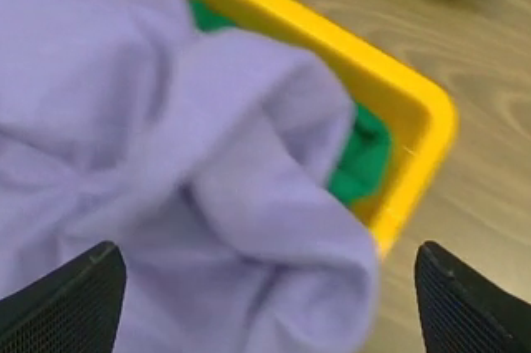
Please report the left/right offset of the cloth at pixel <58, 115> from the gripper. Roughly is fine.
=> left 76mm
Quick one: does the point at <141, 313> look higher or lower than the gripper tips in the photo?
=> lower
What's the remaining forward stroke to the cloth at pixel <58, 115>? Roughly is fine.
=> 81mm
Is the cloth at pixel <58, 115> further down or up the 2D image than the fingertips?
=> up
